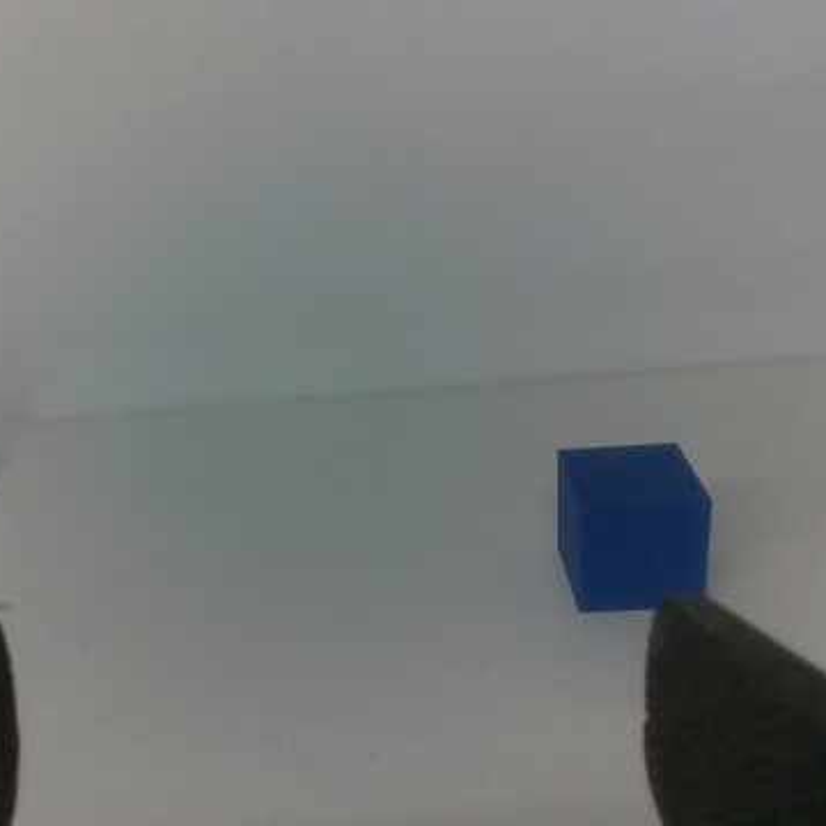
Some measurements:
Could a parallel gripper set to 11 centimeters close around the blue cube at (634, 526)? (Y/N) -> Y
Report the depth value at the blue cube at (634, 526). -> 39.9 centimeters
